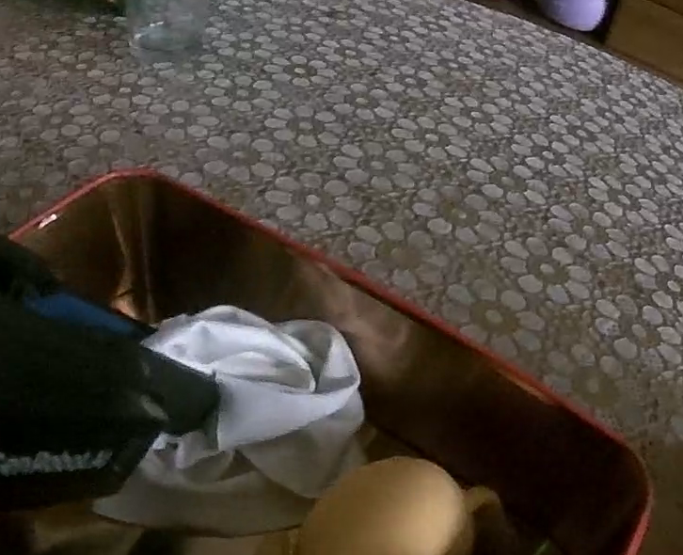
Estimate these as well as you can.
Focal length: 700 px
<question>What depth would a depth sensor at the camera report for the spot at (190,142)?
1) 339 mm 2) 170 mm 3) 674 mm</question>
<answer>1) 339 mm</answer>
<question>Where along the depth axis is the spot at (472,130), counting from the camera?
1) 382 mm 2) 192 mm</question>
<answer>1) 382 mm</answer>
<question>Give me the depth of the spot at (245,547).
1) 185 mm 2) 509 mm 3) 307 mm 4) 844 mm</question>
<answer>1) 185 mm</answer>
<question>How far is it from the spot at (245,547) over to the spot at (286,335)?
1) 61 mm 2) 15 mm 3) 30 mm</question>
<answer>1) 61 mm</answer>
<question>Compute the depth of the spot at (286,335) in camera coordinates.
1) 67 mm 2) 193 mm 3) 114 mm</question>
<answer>2) 193 mm</answer>
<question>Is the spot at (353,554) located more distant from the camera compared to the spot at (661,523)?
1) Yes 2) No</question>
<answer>2) No</answer>
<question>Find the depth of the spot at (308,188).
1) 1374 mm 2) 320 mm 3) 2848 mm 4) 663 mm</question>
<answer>2) 320 mm</answer>
